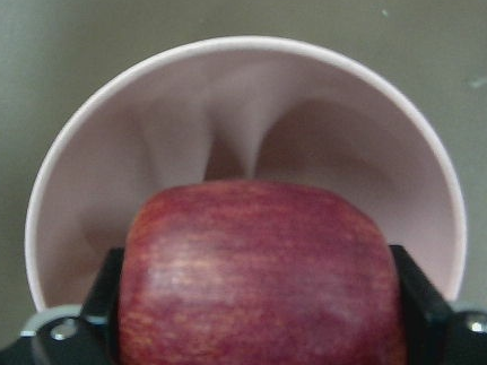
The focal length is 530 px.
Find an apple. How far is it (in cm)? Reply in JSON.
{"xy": [259, 267], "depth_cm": 12.0}
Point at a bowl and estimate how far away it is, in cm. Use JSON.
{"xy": [184, 120], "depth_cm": 19.0}
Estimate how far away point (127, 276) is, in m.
0.127
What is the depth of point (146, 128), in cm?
19.1
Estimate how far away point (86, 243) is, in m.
0.174
